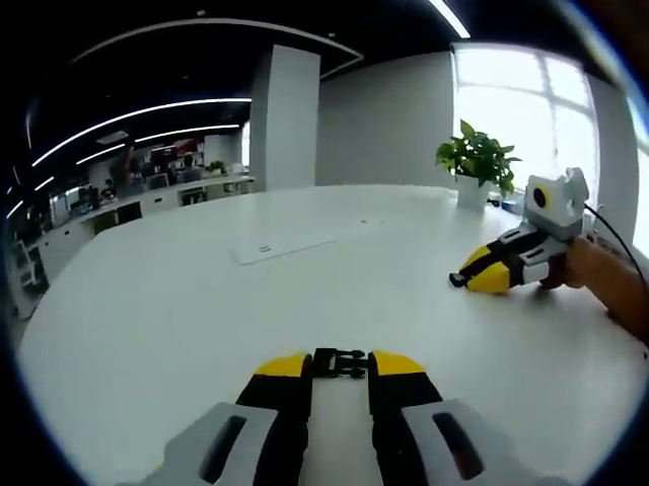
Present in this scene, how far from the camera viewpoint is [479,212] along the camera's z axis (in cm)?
67.8

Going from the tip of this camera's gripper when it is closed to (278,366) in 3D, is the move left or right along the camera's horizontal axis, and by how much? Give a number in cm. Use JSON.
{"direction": "left", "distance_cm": 2.4}

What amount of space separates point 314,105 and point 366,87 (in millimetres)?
863

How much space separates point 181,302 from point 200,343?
0.216 feet

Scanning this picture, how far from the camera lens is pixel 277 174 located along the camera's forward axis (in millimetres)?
2273

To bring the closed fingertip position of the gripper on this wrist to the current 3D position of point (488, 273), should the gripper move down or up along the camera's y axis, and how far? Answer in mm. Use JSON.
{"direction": "up", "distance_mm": 32}

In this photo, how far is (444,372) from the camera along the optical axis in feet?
0.374

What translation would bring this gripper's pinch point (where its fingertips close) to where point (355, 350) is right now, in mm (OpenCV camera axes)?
(16, 13, 9)

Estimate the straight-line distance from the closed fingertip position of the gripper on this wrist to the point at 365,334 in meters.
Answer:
0.037

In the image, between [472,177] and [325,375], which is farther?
[472,177]

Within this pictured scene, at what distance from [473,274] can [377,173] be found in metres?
2.708

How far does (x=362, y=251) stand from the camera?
0.289m

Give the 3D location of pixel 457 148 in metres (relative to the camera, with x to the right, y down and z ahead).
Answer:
(0.507, -0.446, 0.700)

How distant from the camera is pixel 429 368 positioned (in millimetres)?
119

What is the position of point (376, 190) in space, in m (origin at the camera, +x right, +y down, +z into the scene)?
(0.180, -0.282, 0.885)

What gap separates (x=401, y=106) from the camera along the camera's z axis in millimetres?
2070

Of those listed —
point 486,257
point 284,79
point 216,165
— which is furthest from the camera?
point 216,165

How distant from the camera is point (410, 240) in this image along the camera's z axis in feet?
1.111

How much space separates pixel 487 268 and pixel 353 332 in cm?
16.0

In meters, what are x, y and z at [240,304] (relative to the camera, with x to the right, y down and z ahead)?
(-0.083, 0.042, 0.174)

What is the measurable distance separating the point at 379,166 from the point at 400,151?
36.6cm

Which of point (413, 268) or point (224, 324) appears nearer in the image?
point (224, 324)

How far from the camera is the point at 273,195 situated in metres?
0.692

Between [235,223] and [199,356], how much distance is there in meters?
0.332

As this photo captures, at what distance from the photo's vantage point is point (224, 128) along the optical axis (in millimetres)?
4465

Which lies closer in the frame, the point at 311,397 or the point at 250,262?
the point at 311,397

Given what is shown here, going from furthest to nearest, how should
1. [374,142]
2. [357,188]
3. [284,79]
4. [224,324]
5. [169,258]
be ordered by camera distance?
[374,142] > [284,79] > [357,188] > [169,258] > [224,324]
